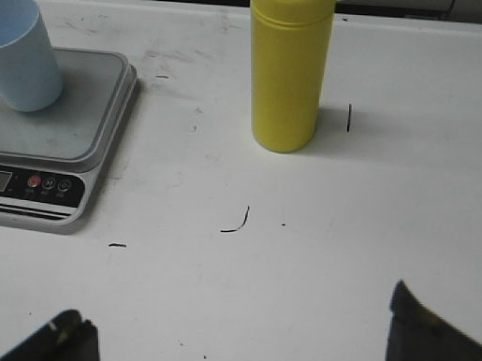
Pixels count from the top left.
Which way is the cup at [1, 35] from the fingertips, left or right, and how far (millimeters)? A rough figure will do. Answer in JSON. Count right as positive.
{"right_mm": -213}
Along the approach axis only, how far from the fingertips to the cup at [1, 35] (millimeters)? A rough figure will do. Answer in JSON.
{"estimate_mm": 352}
wrist camera vertical offset from the gripper axis to the cup at [1, 35]
(Unit: millimeters) A rough figure will do. Answer in JSON. Count down as positive.
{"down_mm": -75}
